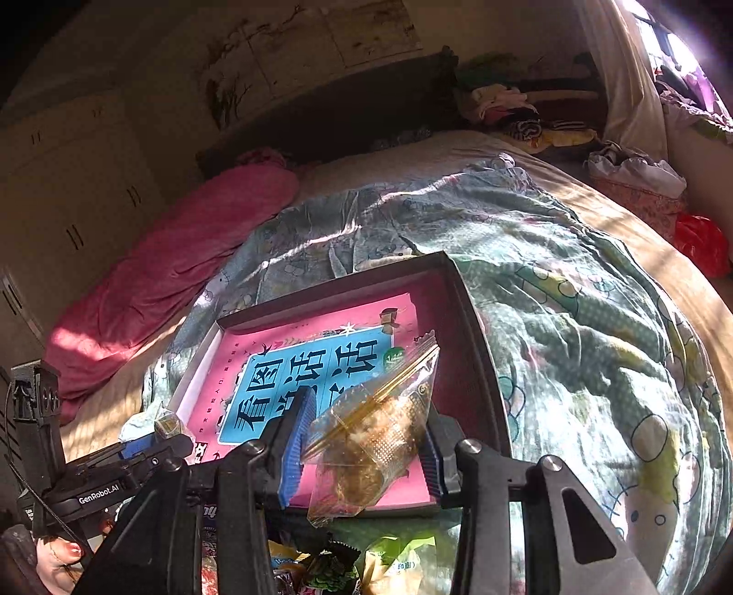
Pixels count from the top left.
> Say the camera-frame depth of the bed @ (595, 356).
15.0 cm
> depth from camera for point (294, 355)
27.5 cm
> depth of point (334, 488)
9.5 cm
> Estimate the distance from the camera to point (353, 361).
24.0 cm
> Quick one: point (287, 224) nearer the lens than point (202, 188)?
Yes
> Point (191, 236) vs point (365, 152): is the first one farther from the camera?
No
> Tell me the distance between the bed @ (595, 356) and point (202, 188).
101.5 cm
